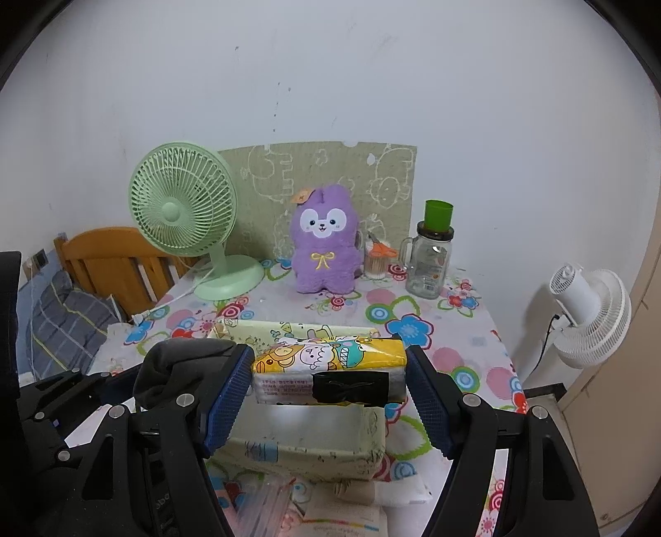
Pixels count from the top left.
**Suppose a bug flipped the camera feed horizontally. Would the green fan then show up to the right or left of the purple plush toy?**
right

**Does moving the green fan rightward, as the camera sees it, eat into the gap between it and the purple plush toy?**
yes

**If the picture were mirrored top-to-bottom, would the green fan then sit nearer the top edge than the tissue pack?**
no

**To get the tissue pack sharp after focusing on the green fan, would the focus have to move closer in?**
yes

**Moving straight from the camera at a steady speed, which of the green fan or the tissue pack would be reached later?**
the green fan

